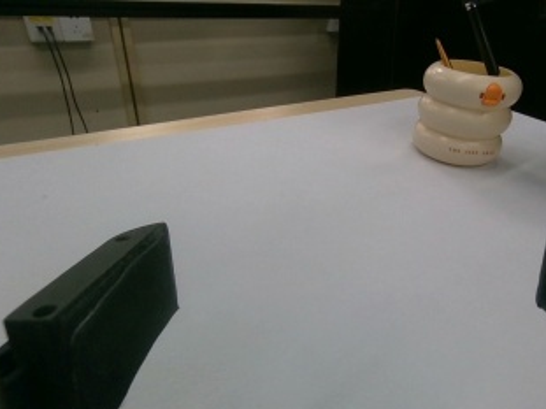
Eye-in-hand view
Input: Tell me the distance from the camera to the cream holder.
(1) 38 cm
(2) 73 cm
(3) 140 cm
Output: 1
Input: How wide is the cream holder from the gripper's point of view?
(1) 21 cm
(2) 10 cm
(3) 46 cm
Output: 2
